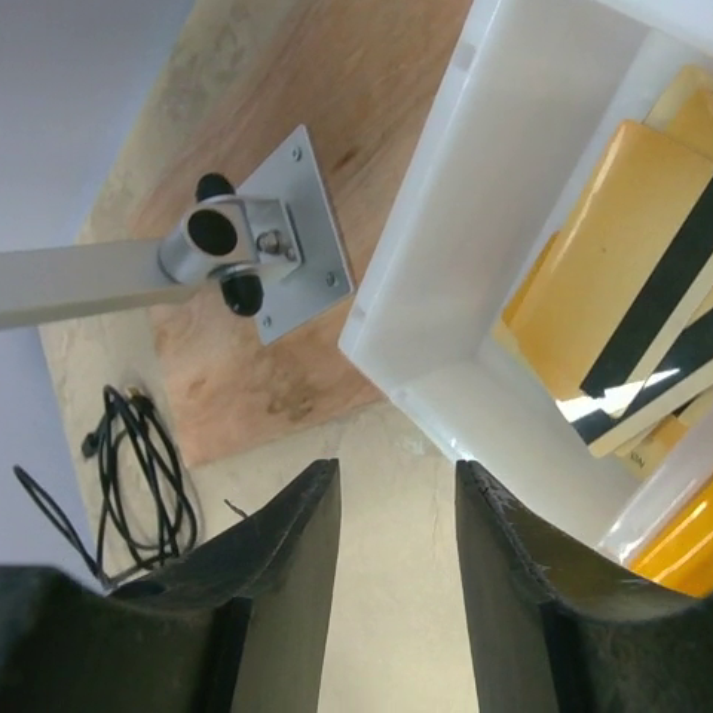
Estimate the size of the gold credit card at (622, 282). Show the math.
Actual size ≈ 9.2 cm
Opposite edges: (554, 394), (700, 156)
Apparent size = √((700 - 554)² + (394 - 156)²) = 279 px
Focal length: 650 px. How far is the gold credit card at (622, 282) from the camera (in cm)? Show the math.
Distance from the camera = focal length × actual size / apparent size = 650 × 9.2 / 279 = 21.4 cm
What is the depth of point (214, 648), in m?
0.049
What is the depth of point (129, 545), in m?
0.681
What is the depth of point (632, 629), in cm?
4.2
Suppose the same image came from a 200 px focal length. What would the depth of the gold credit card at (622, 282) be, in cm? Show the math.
Distance from the camera = focal length × actual size / apparent size = 200 × 9.2 / 279 = 6.6 cm
